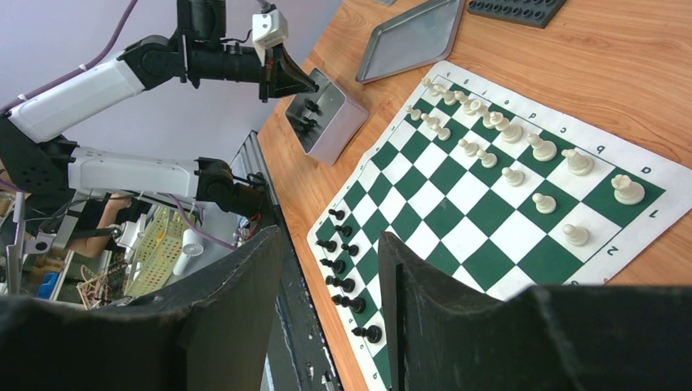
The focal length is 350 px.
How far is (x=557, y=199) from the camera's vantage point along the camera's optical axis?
30.0 centimetres

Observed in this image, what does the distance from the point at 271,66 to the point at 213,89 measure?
38.8 cm

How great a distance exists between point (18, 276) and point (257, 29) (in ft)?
2.629

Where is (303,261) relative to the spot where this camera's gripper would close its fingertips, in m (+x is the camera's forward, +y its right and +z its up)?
(0.413, -0.057, -0.090)

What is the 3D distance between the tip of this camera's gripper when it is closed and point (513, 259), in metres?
0.230

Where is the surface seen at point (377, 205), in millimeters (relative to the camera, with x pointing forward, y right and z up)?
(473, 47, -16)

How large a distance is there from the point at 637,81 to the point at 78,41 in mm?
935

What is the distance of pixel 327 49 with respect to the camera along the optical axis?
789 mm

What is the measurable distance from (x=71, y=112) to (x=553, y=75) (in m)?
0.636

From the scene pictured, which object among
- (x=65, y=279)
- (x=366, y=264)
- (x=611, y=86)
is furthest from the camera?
(x=65, y=279)

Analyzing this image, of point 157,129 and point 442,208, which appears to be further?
point 157,129

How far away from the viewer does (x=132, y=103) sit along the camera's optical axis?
0.828 m

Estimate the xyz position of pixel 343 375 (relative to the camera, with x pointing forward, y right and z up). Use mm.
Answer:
(412, 2, -216)

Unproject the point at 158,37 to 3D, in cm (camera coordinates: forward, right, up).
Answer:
(53.1, -28.1, 23.9)

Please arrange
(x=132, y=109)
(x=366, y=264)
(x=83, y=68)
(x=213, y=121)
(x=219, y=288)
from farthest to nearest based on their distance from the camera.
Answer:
1. (x=213, y=121)
2. (x=132, y=109)
3. (x=83, y=68)
4. (x=366, y=264)
5. (x=219, y=288)

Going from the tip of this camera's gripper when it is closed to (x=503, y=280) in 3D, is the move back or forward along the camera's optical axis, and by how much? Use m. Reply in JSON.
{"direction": "forward", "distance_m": 0.161}

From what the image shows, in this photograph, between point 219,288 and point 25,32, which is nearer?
point 219,288

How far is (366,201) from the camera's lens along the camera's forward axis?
0.492m

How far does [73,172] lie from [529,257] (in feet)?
2.126

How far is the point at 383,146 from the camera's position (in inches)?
19.97

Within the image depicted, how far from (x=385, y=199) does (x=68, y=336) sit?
0.433 m

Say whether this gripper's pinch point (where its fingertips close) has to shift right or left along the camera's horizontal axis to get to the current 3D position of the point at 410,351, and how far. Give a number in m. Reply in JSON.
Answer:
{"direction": "right", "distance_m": 0.021}

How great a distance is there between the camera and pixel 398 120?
0.503m

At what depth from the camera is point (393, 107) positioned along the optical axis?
525mm

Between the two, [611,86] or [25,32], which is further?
[25,32]

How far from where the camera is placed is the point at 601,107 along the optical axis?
30.1cm

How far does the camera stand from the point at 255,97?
910 mm
